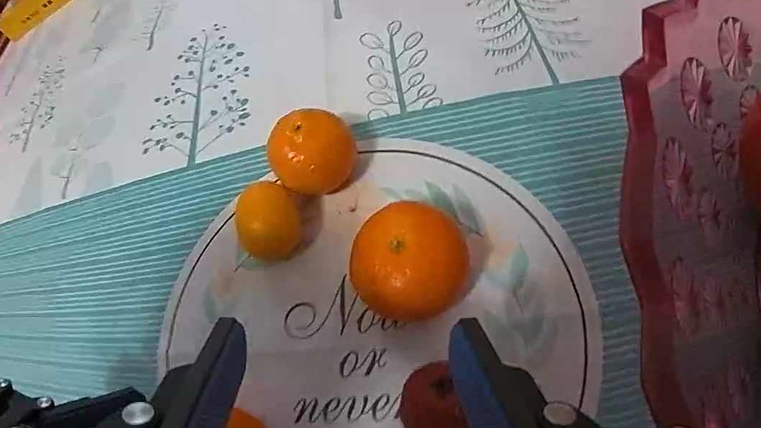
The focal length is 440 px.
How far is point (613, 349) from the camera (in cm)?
14.5
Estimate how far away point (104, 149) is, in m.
0.291
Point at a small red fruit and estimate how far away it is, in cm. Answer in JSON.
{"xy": [437, 403], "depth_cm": 13.6}
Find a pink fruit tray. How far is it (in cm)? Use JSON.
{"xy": [699, 119], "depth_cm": 12.9}
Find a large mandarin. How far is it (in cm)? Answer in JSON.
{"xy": [409, 258], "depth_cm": 15.3}
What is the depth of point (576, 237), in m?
0.168
